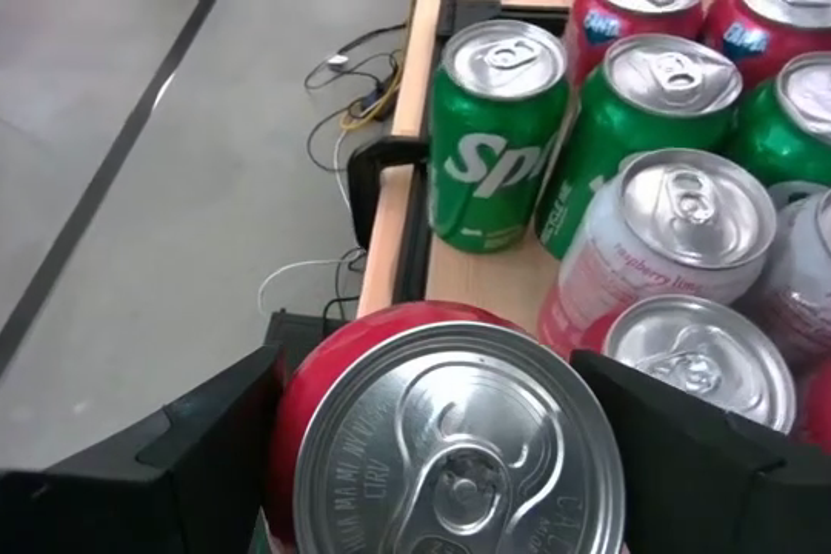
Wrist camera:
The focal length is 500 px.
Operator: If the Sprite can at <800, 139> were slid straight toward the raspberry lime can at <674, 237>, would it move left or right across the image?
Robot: left
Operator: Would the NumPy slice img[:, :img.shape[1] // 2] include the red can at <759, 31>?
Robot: no
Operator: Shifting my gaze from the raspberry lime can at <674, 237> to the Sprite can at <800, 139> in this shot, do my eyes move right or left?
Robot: right
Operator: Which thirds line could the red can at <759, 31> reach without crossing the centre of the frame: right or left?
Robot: right
